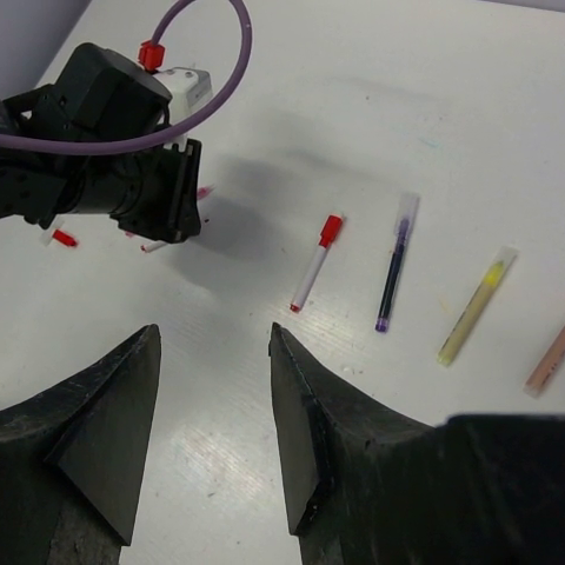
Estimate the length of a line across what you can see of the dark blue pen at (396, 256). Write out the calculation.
True size ≈ 14.4 cm
Edges: (380, 332), (411, 193)
Apparent size = √((411 - 380)² + (332 - 193)²) = 142 px
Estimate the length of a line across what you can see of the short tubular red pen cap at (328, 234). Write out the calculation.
True size ≈ 3.4 cm
Edges: (322, 246), (338, 215)
Apparent size = √((338 - 322)² + (246 - 215)²) = 35 px
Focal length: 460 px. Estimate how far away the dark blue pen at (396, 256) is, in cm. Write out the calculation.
Distance = focal length × true size / apparent size = 460 × 14.4 / 142 = 46.6 cm
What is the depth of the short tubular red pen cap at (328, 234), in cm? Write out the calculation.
Distance = focal length × true size / apparent size = 460 × 3.4 / 35 = 44.7 cm
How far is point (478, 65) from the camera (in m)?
0.474
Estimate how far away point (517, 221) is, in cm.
41.8
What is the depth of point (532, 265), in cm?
40.3
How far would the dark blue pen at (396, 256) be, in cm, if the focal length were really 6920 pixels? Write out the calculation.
Distance = focal length × true size / apparent size = 6920 × 14.4 / 142 = 701.7 cm
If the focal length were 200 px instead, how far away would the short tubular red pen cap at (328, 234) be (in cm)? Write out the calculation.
Distance = focal length × true size / apparent size = 200 × 3.4 / 35 = 19.4 cm
